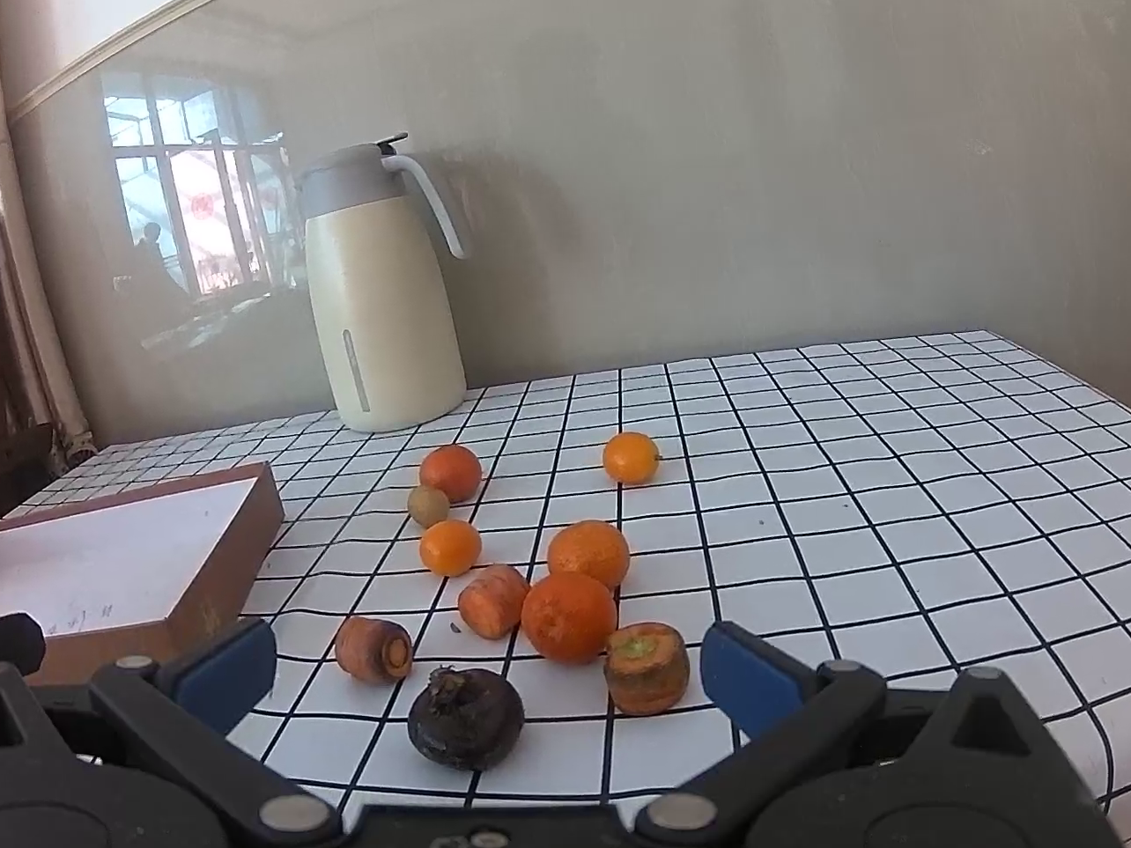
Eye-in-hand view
| distance between the grey lid located at [352, 176] and the small brown fruit located at [372, 649] | 0.443 m |
| object width the small brown fruit located at [372, 649] | 0.035 m |
| proximity winner the dark round fruit located at [464, 720] vs the small brown fruit located at [372, 649] | the dark round fruit |
| viewer distance to the grey lid located at [352, 176] | 0.543 m |
